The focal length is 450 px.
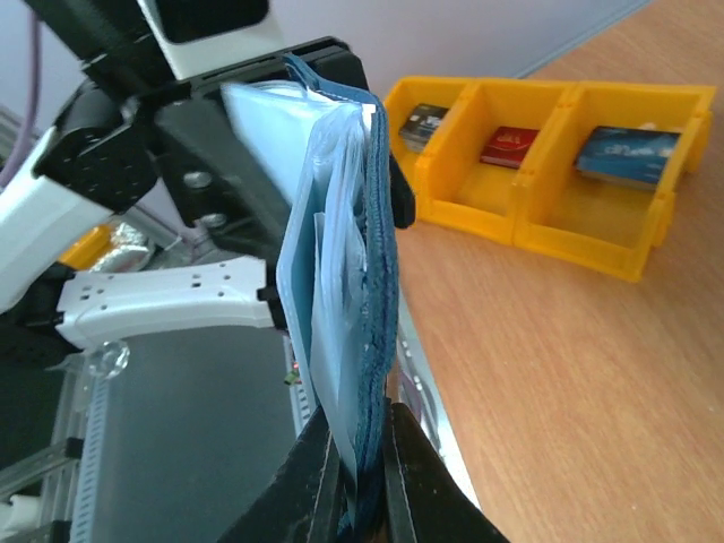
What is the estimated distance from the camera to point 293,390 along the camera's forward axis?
1.752ft

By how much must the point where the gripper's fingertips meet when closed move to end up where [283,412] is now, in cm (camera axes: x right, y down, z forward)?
(-9.0, 13.7, 43.3)

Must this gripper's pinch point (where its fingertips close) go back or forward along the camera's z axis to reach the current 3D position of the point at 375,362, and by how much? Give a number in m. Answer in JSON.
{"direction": "back", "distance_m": 0.021}

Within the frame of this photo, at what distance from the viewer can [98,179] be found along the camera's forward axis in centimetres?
27.2

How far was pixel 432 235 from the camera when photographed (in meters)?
0.551

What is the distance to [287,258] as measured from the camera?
82 millimetres

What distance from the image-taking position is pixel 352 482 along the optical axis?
7.3 centimetres

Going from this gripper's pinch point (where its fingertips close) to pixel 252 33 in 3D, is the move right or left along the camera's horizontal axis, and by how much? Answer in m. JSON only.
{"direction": "left", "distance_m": 0.044}

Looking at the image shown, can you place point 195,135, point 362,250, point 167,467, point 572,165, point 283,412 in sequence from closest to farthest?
point 362,250, point 195,135, point 572,165, point 283,412, point 167,467

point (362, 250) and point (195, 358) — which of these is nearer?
point (362, 250)

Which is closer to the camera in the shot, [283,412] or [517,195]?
[517,195]

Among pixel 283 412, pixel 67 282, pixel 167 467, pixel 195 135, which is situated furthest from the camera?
pixel 167 467

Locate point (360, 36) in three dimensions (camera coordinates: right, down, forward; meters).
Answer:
(0.002, -0.306, 0.585)

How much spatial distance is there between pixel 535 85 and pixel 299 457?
20.37 inches

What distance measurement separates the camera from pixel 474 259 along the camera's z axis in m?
0.507

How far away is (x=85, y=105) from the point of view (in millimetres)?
261

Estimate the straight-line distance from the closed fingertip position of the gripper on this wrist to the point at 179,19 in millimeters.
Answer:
163

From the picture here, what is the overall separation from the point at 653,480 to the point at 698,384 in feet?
0.280

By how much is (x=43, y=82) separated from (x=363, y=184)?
638mm

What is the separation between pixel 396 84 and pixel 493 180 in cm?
19.5

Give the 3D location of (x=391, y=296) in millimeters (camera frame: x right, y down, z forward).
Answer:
(6, 5, 75)

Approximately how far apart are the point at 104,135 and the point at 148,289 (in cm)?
19.9

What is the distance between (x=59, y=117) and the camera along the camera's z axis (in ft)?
0.897

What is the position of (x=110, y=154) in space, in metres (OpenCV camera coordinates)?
(-0.145, -0.066, 0.258)

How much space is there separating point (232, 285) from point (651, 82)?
519 mm

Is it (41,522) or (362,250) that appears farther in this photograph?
(41,522)

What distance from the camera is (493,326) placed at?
457 millimetres
